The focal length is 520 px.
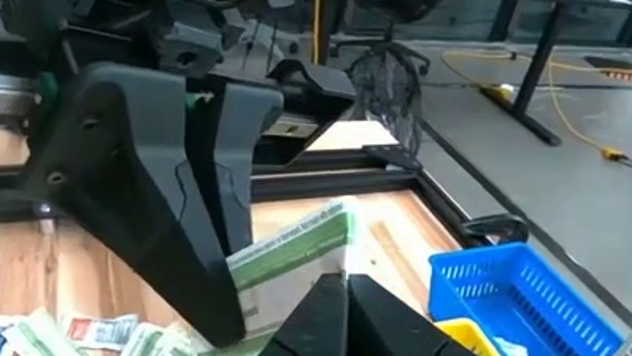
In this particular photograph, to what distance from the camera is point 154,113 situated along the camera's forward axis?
5.53 inches

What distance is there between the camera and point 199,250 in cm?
13.8

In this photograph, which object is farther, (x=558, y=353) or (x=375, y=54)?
(x=375, y=54)

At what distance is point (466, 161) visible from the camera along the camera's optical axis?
2.542 meters

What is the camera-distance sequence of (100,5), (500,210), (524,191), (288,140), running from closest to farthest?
(100,5) < (288,140) < (500,210) < (524,191)

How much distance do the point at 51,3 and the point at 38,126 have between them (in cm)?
3.9

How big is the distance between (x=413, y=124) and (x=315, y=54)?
0.617 metres

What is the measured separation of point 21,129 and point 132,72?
0.040 m

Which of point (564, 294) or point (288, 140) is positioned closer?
point (288, 140)

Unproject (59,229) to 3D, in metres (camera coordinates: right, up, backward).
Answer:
(-0.244, -0.049, -0.477)

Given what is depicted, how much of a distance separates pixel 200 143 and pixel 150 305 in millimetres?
300

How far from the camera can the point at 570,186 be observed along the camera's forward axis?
8.310ft

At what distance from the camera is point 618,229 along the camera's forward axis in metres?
2.283

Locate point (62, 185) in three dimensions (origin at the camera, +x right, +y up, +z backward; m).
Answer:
(-0.077, -0.002, -0.153)

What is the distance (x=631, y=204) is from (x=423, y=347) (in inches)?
112.50

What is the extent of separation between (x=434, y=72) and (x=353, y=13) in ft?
2.197

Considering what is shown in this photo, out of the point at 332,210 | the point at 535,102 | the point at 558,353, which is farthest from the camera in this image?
the point at 535,102

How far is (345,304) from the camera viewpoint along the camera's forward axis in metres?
0.088

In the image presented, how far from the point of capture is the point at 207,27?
0.551 feet

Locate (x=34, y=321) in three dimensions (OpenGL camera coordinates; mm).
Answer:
(-217, -111, -382)

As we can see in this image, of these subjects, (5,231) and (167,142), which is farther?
(5,231)

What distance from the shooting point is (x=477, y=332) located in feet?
1.246

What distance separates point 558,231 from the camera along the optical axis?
2186 millimetres
